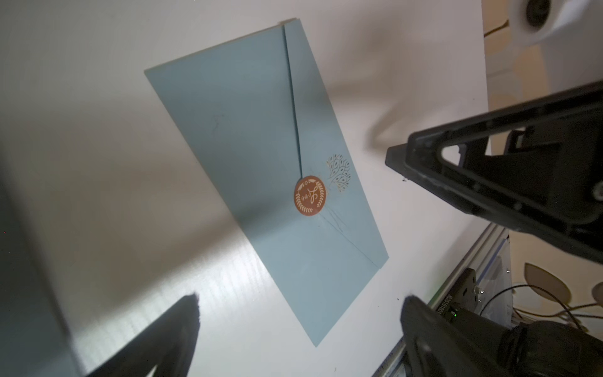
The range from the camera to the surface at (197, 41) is 12 cm.
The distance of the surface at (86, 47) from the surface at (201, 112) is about 5 cm.
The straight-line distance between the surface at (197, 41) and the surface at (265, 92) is 5 cm.
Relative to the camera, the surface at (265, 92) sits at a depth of 14 cm.
